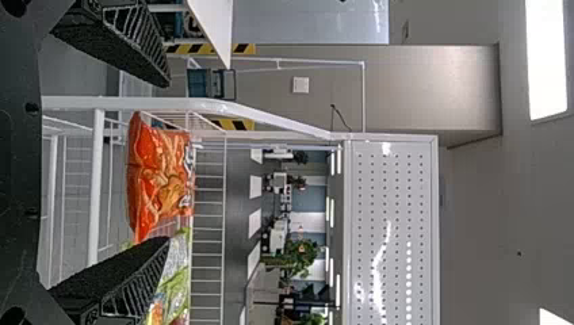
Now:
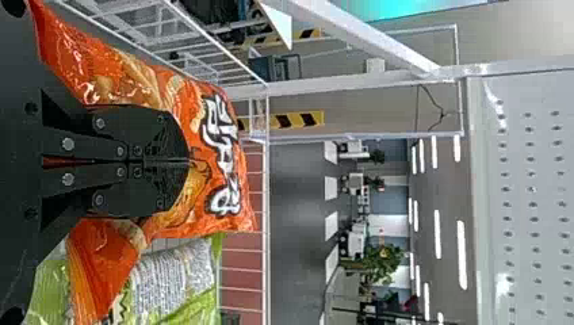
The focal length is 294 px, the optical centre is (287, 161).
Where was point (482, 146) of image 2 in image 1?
[350, 180]
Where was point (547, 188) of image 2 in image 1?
[379, 204]
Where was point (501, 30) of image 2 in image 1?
[396, 68]
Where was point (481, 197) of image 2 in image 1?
[347, 208]
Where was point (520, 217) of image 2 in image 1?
[366, 219]
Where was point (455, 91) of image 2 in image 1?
[362, 113]
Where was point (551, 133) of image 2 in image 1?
[382, 174]
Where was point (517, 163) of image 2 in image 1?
[366, 189]
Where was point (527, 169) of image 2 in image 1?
[370, 193]
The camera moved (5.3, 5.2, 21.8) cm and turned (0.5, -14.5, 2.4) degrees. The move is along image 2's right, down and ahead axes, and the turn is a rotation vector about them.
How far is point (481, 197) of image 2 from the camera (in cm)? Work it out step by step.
Match in image 1: (347, 208)
Lens distortion: small
Without the rotation = (347, 208) rotated by (-0.5, 14.5, -2.4) degrees = (433, 211)
Disparity in x = 433 - 481 = -48 px
Pixels from centre = 433 - 287 = 146 px
Depth = (focal length * move right - pixels from centre * move ahead) / disparity = (294 * 5.3 - 146 * 21.8) / (-48) = (1558.2 - 3182.8) / (-48) = -1624.6 / (-48) = 33.8 cm
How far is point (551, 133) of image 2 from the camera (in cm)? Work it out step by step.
Match in image 1: (382, 174)
Lens distortion: small
Without the rotation = (382, 174) rotated by (-0.5, 14.5, -2.4) degrees = (474, 172)
Disparity in x = 474 - 551 = -77 px
Pixels from centre = 474 - 287 = 187 px
Depth = (focal length * move right - pixels from centre * move ahead) / disparity = (294 * 5.3 - 187 * 21.8) / (-77) = (1558.2 - 4076.6) / (-77) = -2518.4 / (-77) = 32.7 cm
